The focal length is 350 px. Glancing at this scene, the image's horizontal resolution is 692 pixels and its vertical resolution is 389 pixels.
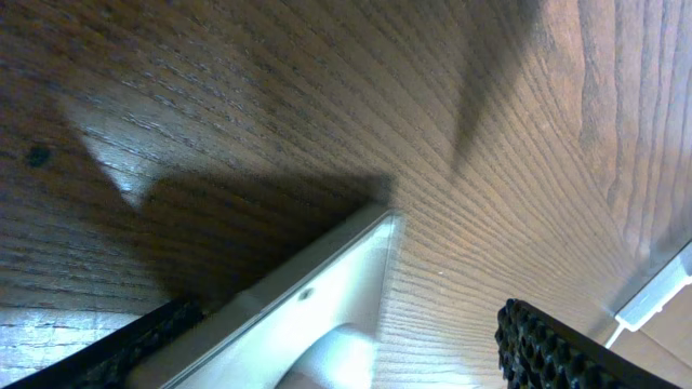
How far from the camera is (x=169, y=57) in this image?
6.1 centimetres

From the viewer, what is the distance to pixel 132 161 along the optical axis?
0.067 m

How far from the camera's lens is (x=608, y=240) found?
0.268 meters

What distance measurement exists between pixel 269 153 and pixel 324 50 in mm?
26

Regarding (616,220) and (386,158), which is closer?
(386,158)

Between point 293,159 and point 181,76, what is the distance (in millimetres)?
31

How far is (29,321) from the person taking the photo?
0.075m

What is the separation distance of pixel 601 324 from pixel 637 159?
1.302 feet

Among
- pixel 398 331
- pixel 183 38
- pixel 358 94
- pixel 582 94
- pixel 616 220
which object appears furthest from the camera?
pixel 616 220

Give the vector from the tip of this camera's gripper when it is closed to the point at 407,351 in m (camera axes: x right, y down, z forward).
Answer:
(0.032, 0.051, 0.093)

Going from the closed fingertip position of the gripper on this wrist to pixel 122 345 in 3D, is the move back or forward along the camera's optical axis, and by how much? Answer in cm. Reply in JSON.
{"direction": "back", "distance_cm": 2.8}

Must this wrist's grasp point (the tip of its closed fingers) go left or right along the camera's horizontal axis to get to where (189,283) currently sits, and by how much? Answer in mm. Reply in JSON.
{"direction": "left", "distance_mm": 40}

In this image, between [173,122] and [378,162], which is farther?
[378,162]

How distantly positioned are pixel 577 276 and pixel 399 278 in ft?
0.720

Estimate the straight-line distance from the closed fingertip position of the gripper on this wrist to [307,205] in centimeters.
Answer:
3.2

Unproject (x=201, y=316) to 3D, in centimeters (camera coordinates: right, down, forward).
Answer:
(-4.1, 3.4, 9.7)

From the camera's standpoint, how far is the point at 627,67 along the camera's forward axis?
0.463 feet

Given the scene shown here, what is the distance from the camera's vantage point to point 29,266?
6.8 cm

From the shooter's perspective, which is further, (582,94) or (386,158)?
(582,94)

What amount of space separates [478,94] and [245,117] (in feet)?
0.230

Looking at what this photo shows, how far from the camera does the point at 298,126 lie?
81 mm

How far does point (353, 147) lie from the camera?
93mm

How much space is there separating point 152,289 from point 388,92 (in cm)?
7.6

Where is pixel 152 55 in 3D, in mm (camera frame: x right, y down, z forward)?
(-34, -24, 60)

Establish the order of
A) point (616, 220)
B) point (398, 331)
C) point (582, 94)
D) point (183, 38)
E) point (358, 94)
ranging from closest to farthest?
point (183, 38) < point (358, 94) < point (582, 94) < point (398, 331) < point (616, 220)

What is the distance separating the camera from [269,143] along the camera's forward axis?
0.080 meters

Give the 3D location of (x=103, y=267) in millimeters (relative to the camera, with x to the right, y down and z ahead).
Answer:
(-54, 16, 76)
